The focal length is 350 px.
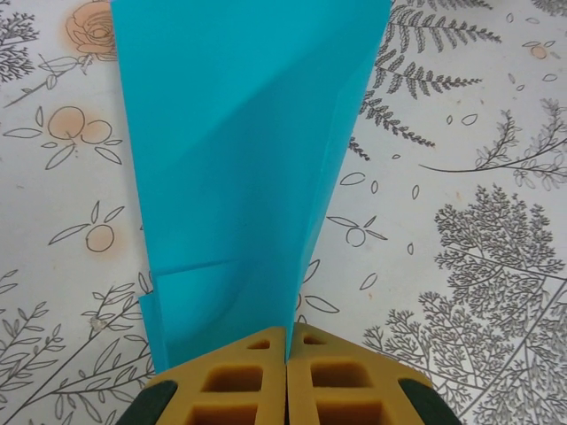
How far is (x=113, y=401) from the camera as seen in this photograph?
0.091 metres

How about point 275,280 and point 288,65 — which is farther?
point 288,65

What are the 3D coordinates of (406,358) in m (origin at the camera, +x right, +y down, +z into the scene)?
(0.039, 0.044, 0.106)

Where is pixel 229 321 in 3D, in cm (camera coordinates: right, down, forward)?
(-1.4, 3.0, 9.6)

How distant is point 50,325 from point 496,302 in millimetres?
137

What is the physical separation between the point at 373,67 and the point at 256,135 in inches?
2.50

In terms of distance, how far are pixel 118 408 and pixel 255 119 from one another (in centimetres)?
9.3

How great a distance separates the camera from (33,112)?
114 millimetres

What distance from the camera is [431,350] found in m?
0.108

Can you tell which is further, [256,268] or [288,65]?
[288,65]

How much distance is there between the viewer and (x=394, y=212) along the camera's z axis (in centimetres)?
12.1

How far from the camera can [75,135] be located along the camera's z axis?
0.373ft

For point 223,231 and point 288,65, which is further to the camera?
point 288,65

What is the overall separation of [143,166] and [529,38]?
18.1 cm

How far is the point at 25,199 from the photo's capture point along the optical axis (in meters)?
0.105

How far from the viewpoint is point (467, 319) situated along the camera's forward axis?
0.113 metres

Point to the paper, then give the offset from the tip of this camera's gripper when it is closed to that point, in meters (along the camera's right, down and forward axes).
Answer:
(248, 168), offset (-0.012, -0.049, 0.016)

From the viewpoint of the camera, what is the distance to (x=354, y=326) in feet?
0.350
